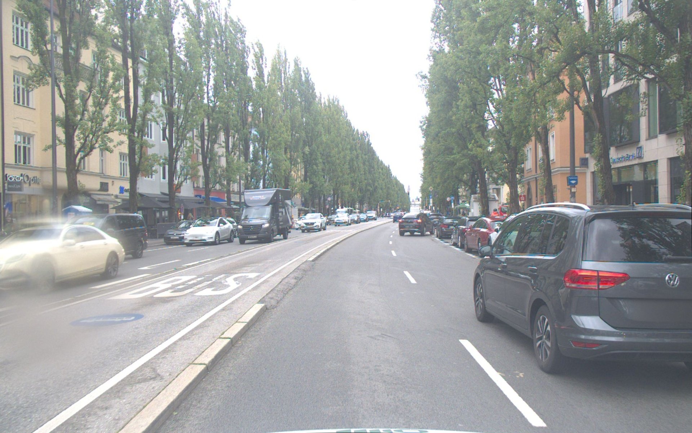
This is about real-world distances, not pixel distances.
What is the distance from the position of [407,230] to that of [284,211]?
9.29 metres

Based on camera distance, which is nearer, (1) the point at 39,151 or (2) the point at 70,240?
(2) the point at 70,240

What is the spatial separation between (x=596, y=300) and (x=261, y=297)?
6.40 metres

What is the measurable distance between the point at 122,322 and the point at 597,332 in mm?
6211

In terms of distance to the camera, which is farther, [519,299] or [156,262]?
[156,262]

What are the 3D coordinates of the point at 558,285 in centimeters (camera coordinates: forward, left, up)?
(549, -195, -65)

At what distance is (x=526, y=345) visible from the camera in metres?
6.91

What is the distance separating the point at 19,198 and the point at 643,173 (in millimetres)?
39379

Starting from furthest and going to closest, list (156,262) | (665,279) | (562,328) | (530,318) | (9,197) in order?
(9,197) > (156,262) > (530,318) > (562,328) > (665,279)

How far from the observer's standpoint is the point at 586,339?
197 inches

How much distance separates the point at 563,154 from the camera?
49999 mm

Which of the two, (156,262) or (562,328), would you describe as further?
(156,262)

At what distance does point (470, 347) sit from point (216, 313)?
385 cm

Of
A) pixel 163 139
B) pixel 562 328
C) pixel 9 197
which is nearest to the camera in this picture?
pixel 562 328

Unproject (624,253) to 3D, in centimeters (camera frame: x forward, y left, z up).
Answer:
(486, -228, -32)

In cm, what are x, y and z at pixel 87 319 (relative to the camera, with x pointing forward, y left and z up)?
(866, 393, -150)

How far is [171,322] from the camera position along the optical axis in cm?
810

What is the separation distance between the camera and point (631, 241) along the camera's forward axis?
4928 mm

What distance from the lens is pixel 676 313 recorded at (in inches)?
188

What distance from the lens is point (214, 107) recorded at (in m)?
55.8

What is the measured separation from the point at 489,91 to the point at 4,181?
33349mm

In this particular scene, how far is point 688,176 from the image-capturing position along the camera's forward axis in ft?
55.6

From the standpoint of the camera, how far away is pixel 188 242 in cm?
3456
